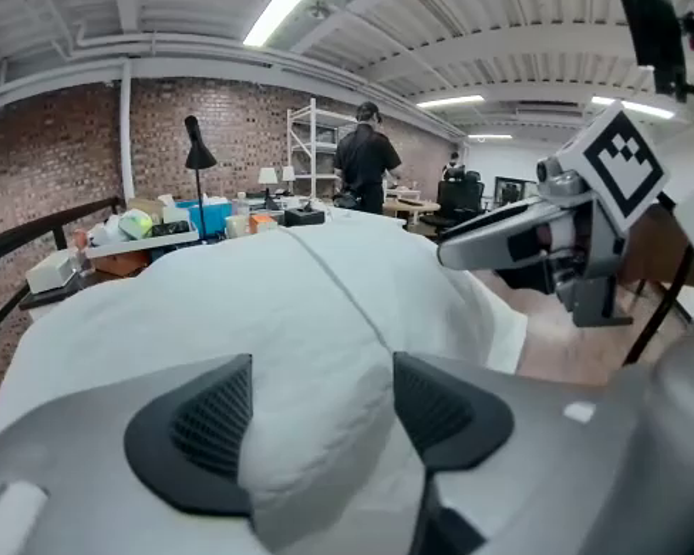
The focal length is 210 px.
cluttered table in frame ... Yep.
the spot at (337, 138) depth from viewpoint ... 320 cm.
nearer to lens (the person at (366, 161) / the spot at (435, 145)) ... The person at (366, 161).
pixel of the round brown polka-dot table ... Not in frame.
